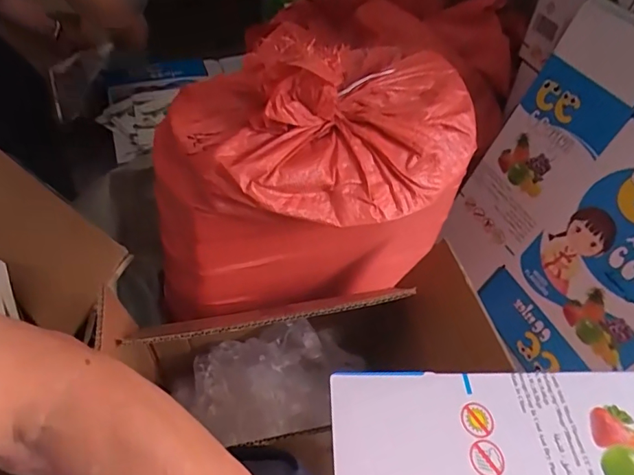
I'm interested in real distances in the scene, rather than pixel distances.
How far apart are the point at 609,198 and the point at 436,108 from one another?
0.450 m

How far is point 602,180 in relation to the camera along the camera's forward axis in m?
0.883

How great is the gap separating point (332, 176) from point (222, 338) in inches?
13.36

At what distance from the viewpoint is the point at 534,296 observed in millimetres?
979

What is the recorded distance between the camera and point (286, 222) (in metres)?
0.633

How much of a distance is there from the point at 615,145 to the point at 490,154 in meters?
0.294

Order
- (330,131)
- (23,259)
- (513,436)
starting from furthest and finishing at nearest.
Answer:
1. (23,259)
2. (330,131)
3. (513,436)

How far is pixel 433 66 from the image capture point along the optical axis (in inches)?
28.09

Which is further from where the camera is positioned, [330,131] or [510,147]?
[510,147]

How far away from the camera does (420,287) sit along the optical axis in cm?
72.9

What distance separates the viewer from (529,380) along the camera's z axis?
49.0cm

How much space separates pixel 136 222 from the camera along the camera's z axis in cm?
90.7

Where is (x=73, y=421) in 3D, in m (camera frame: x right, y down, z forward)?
(-0.143, 0.108, 0.275)

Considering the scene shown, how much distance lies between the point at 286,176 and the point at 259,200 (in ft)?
0.137

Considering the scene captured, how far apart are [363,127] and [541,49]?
0.826 m

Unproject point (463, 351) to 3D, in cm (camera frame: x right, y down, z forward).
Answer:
(23.5, 18.2, 75.0)

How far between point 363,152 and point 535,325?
0.619 m

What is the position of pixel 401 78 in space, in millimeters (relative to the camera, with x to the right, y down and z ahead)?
(121, -227, 671)

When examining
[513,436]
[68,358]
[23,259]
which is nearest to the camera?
[68,358]

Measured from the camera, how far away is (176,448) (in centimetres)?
29.5

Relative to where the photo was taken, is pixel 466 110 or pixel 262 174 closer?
pixel 262 174

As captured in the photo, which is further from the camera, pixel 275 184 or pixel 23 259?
pixel 23 259

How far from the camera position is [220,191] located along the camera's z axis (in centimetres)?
51.5
